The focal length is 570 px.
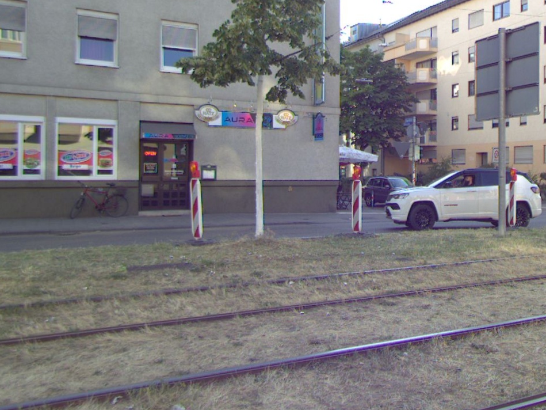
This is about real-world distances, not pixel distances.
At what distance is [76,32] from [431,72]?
36786 mm

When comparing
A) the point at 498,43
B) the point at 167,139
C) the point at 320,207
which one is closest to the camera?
the point at 498,43

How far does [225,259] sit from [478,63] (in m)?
7.30

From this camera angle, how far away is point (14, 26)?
61.6 ft

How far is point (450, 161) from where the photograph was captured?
157 ft

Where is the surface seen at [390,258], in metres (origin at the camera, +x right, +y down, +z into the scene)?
(1.79, 0.79, 8.56)

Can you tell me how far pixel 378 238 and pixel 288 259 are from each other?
2867 millimetres

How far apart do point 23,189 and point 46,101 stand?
8.71 feet

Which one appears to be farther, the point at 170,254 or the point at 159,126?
the point at 159,126

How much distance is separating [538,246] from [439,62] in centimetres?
4272

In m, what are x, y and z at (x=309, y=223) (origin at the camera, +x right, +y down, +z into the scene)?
(1.10, 0.51, 16.61)

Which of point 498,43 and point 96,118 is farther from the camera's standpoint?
point 96,118

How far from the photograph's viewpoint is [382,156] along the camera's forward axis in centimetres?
5862

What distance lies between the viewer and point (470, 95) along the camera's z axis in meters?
12.3

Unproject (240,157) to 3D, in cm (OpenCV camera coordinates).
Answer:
(-111, -166, 2094)

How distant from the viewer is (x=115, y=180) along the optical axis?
19615mm

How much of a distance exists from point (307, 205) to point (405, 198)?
23.5 feet

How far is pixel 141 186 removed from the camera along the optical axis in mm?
20101

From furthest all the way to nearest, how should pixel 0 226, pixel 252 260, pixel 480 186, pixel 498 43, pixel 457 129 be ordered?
pixel 457 129
pixel 0 226
pixel 480 186
pixel 498 43
pixel 252 260

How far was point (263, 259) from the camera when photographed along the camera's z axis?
865 centimetres

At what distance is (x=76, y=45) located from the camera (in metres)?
19.3

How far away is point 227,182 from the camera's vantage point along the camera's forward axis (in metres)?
20.9

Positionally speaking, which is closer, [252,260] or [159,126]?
[252,260]
